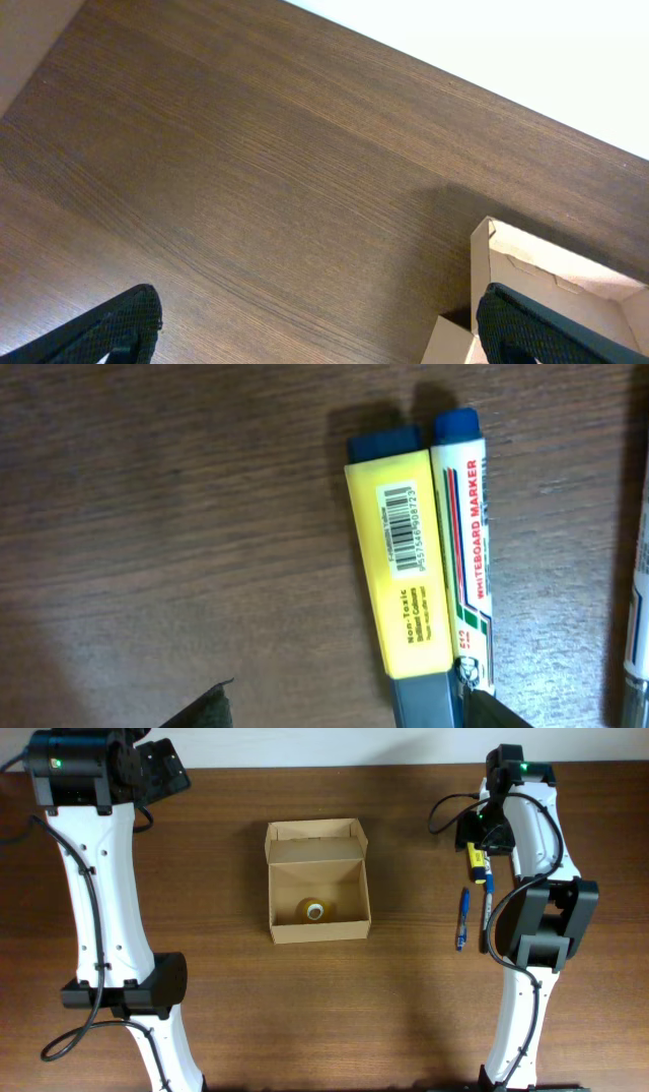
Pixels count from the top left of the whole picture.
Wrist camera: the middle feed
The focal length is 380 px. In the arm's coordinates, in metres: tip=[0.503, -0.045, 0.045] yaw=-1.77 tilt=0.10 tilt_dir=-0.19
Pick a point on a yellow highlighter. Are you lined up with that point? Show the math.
Yellow highlighter: pixel (405, 595)
Where the gripper would land: (350, 616)
Error right in the image ≈ 0.018 m
Error up in the image ≈ 0.016 m
Image right, in the arm's axes = (cos(yaw), sin(yaw)) = (cos(-1.77), sin(-1.77)) = (-0.198, -0.980)
Image up, in the arm's axes = (-sin(yaw), cos(yaw)) = (0.980, -0.198)
Move = error right · image right + error up · image up = 0.018 · (-0.198, -0.980) + 0.016 · (0.980, -0.198) = (0.012, -0.021) m
Target = tip + move = (0.503, -0.045) + (0.012, -0.021) = (0.515, -0.066) m
Distance to move = √(0.012² + (-0.021)²) = 0.024 m
Lined up (within 0.02 m)? 0.024 ≥ 0.02, so no
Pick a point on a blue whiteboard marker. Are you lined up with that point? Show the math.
Blue whiteboard marker: pixel (462, 537)
Where the gripper would land: (350, 616)
Error right in the image ≈ 0.036 m
Error up in the image ≈ 0.036 m
Image right, in the arm's axes = (cos(yaw), sin(yaw)) = (cos(-1.77), sin(-1.77)) = (-0.198, -0.980)
Image up, in the arm's axes = (-sin(yaw), cos(yaw)) = (0.980, -0.198)
Move = error right · image right + error up · image up = 0.036 · (-0.198, -0.980) + 0.036 · (0.980, -0.198) = (0.028, -0.042) m
Target = tip + move = (0.503, -0.045) + (0.028, -0.042) = (0.531, -0.087) m
Distance to move = √(0.028² + (-0.042)²) = 0.050 m
Lined up (within 0.02 m)? 0.050 ≥ 0.02, so no
